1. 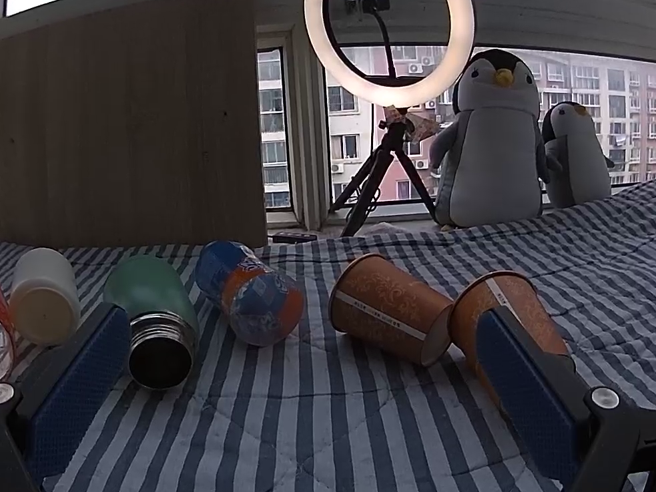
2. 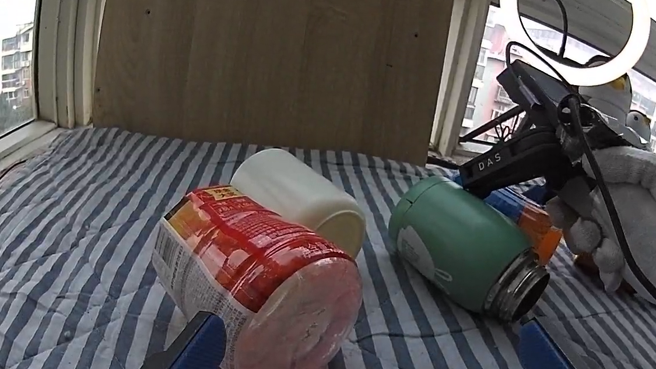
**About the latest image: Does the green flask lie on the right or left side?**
right

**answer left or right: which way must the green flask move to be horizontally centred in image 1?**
right

